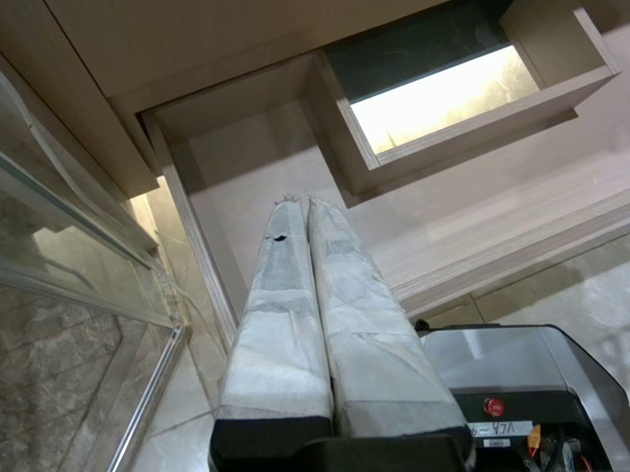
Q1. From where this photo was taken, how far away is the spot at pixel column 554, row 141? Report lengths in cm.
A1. Depth: 84.6 centimetres.

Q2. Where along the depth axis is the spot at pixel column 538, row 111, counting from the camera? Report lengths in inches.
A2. 30.1 inches or so.

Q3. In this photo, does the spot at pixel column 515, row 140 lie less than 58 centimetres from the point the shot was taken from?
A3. nope

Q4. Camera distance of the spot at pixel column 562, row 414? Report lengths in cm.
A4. Roughly 74.3 centimetres.

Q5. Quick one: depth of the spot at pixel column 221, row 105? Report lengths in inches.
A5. I'd say 28.6 inches.

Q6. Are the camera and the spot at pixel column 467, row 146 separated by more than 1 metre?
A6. nope

